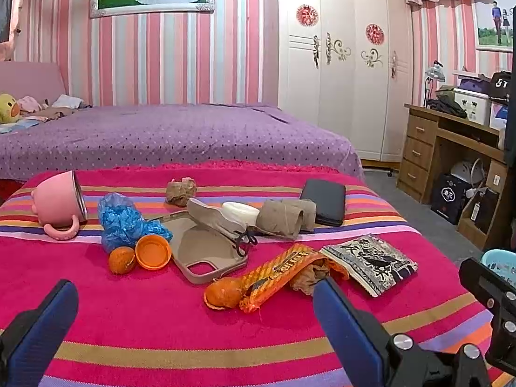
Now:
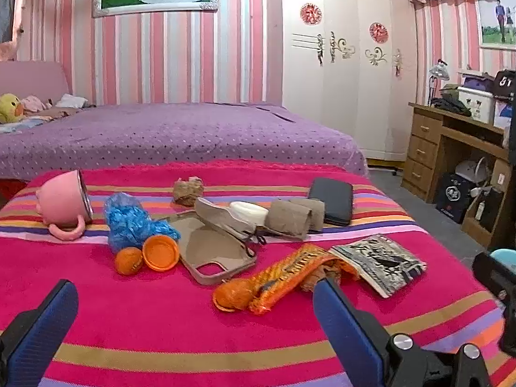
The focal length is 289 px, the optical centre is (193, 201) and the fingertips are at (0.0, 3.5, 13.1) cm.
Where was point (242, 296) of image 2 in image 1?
[232, 294]
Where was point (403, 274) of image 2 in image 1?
[393, 274]
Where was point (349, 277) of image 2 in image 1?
[340, 276]
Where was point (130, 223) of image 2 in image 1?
[123, 223]
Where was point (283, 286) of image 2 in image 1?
[272, 285]
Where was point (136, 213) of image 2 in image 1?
[129, 213]
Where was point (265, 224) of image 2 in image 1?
[256, 224]
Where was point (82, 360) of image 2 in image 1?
[78, 357]
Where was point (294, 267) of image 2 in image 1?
[283, 266]
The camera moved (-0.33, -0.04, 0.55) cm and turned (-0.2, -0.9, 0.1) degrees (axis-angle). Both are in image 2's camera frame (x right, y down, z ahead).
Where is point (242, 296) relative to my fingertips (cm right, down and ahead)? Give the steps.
Match in image 1: (232, 294)
Lens distortion: small
With the camera's turn undone = (232, 294) rotated by (0.2, 0.9, -0.1) degrees = (237, 293)
Disparity in x = 237 − 242 = -5 px, too small to triangulate
Depth by eye ≈ 23.7 cm
Right of the camera ≈ 4.2 cm
Down from the camera ≈ 8.1 cm
Offset = (right, down, depth) − fingertips = (4.2, 8.1, 23.7) − (0.0, 3.5, 13.1) = (4.2, 4.6, 10.6) cm
Between the fingers? no
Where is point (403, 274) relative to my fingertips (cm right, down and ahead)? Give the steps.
Match in image 1: (393, 274)
Lens distortion: too large to triangulate
Depth by eye ≈ 24.4 cm
Right of the camera ≈ 22.7 cm
Down from the camera ≈ 7.9 cm
Offset = (right, down, depth) − fingertips = (22.7, 7.9, 24.4) − (0.0, 3.5, 13.1) = (22.7, 4.4, 11.3) cm
Between the fingers? no
